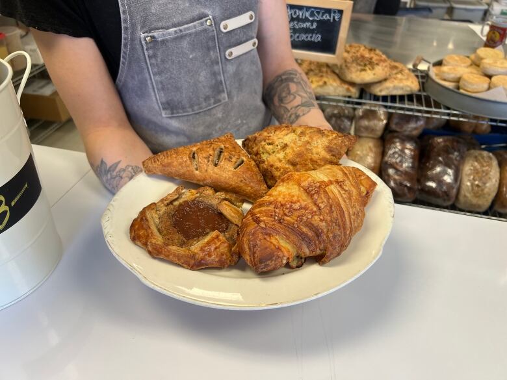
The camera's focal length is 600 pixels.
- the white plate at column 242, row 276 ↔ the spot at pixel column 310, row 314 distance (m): 0.09
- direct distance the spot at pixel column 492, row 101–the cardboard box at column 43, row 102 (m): 1.12
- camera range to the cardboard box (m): 1.57
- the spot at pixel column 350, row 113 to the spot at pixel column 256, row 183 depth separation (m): 0.44
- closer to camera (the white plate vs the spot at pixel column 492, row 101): white plate
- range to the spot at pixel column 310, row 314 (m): 0.66
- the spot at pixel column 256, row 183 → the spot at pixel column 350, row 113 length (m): 0.50
